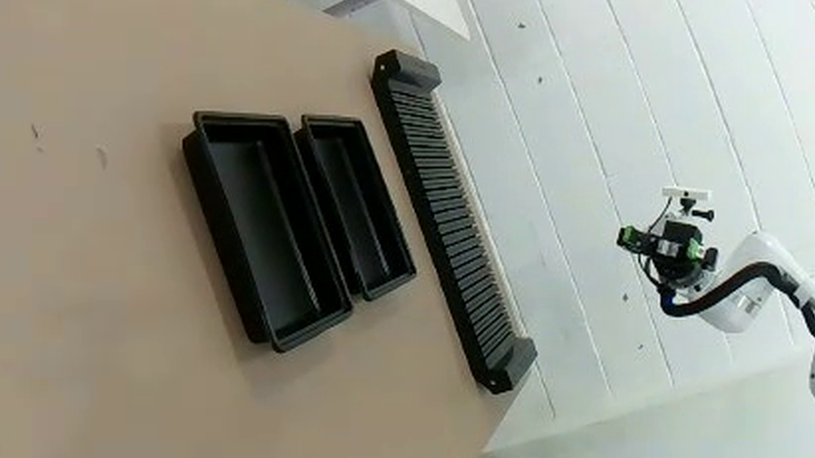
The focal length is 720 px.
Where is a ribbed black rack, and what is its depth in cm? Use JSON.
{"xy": [498, 355], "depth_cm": 97.0}
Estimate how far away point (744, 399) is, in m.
1.976
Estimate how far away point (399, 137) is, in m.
0.915
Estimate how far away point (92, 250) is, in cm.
40.1
